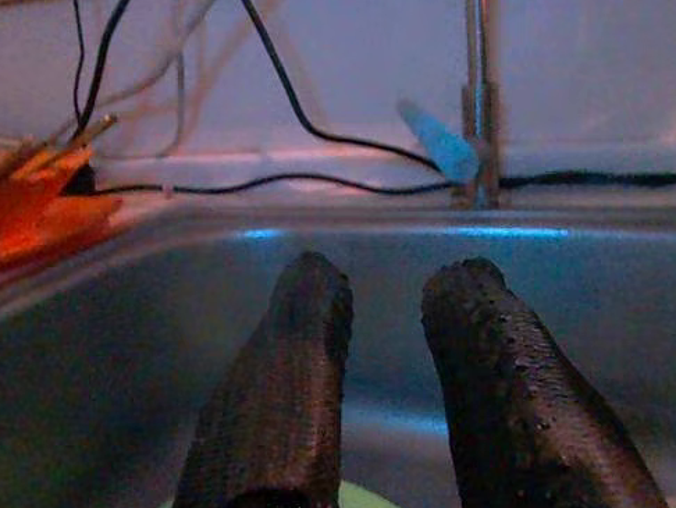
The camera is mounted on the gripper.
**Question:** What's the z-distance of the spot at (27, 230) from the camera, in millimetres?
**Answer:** I'd say 416 millimetres.

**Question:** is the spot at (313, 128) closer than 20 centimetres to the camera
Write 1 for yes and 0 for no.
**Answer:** 0

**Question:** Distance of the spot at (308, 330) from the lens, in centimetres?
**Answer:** 7.6 centimetres or so.

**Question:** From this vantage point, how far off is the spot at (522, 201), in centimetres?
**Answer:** About 40.7 centimetres from the camera.

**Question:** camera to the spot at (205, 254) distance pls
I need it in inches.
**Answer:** Somewhere near 16.6 inches.

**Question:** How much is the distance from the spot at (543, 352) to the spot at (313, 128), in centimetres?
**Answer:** I get 43.4 centimetres.

